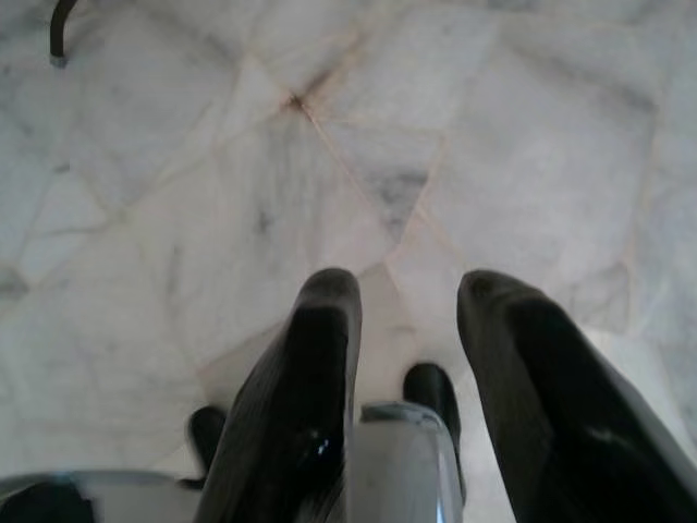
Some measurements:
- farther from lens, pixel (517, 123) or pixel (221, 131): pixel (221, 131)
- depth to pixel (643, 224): 617 millimeters
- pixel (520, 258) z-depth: 638 millimeters
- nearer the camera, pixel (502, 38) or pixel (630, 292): pixel (630, 292)
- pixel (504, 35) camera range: 707 millimeters
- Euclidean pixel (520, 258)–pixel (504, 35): 368 millimeters
